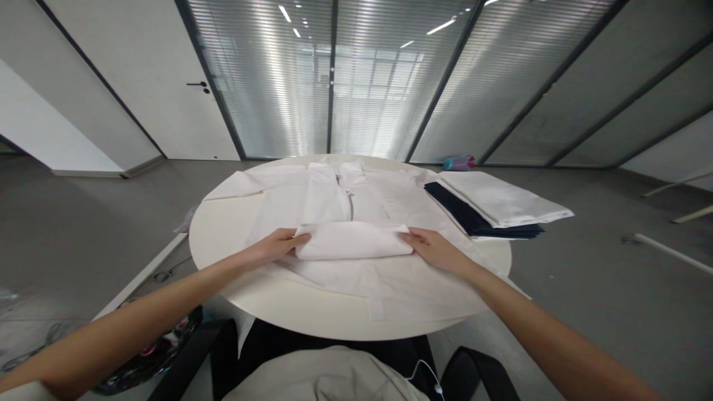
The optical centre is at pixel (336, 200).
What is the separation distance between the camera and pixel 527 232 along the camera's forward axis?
0.370m

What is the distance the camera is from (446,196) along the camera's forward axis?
462 millimetres

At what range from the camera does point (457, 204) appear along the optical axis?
0.428 meters

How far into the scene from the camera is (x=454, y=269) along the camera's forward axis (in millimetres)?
281

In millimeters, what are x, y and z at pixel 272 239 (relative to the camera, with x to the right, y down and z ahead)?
(-106, 85, 292)

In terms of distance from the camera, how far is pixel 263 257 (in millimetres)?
261

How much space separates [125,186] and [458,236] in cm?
308.7

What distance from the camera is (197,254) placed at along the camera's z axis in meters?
0.351

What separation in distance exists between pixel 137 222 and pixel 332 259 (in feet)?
7.656

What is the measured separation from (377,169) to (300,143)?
17.058 feet

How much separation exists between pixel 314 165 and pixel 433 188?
0.393 metres

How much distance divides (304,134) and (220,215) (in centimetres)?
562.0

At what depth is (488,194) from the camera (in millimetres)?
398

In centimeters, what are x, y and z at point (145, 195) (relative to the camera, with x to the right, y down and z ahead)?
(-203.0, -6.7, 188.2)

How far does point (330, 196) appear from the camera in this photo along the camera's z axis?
1.587 feet

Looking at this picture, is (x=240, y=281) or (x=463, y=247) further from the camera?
(x=463, y=247)

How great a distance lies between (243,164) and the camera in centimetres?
234.3

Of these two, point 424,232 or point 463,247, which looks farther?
point 463,247

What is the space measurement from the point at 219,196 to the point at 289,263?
0.339 meters

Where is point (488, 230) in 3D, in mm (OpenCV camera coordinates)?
(315, 81, 363)
